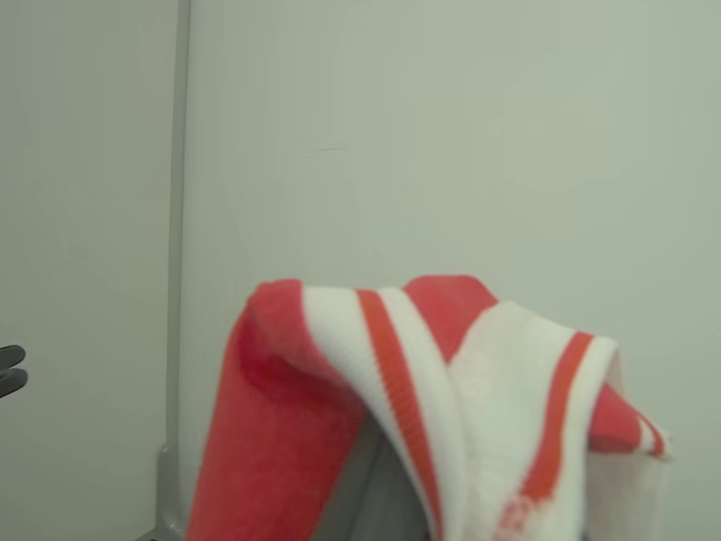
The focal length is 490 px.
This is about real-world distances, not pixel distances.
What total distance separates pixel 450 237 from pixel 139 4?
0.762 m

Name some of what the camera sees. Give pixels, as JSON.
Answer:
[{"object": "jersey", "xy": [287, 461]}]

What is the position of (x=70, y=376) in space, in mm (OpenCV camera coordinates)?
(-506, 187, 913)

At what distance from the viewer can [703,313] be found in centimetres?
61.8

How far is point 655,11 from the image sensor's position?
0.658 metres

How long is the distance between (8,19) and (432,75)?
649 millimetres

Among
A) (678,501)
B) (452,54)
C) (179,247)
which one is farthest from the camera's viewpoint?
(179,247)

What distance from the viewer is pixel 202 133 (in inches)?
43.03

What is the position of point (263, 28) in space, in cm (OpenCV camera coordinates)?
(-17.9, -45.7, 101.0)

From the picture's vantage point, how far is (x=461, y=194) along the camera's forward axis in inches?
31.65

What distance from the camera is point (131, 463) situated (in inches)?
39.78

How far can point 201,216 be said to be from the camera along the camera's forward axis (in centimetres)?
109.6

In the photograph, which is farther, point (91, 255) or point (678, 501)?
point (91, 255)

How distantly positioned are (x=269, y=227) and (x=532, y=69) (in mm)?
552

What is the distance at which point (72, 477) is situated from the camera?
0.904 meters

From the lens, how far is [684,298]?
24.87 inches

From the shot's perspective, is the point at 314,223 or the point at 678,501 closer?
the point at 678,501

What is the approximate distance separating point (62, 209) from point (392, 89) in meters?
0.597
